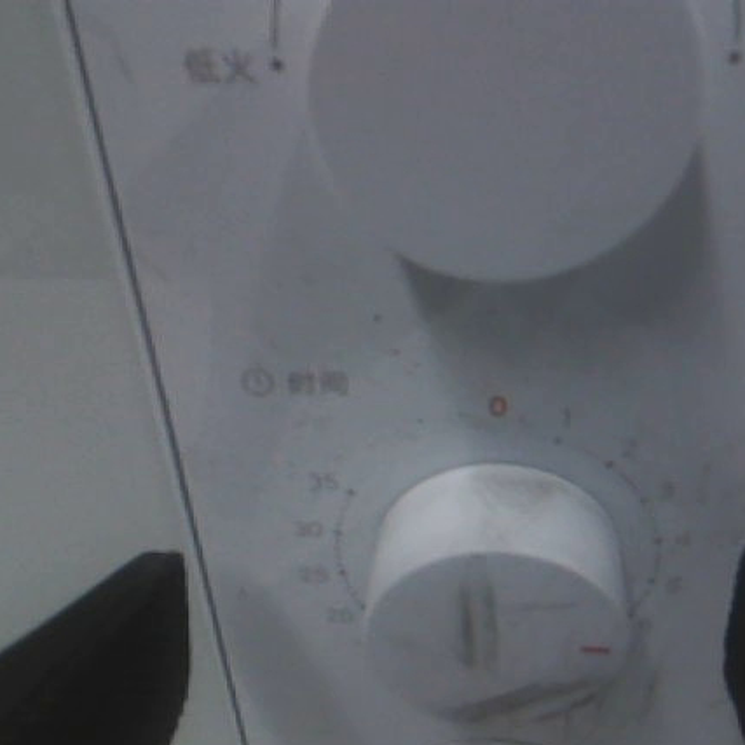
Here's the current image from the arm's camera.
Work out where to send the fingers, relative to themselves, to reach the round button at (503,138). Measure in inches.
right: 0.1, then up: 2.6, then back: 0.7
